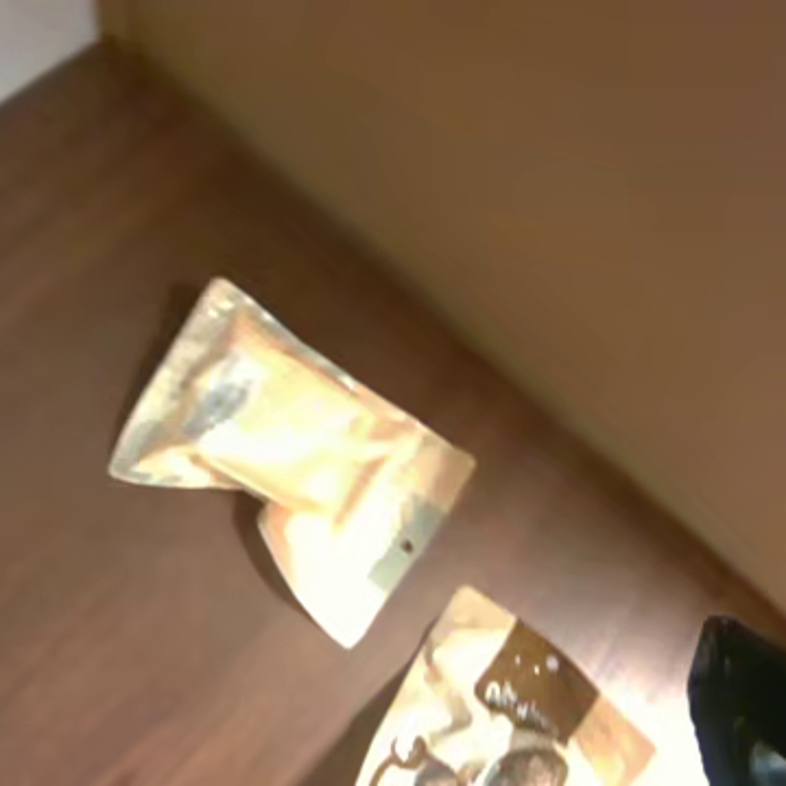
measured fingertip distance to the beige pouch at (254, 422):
38.5 centimeters
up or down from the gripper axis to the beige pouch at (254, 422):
down
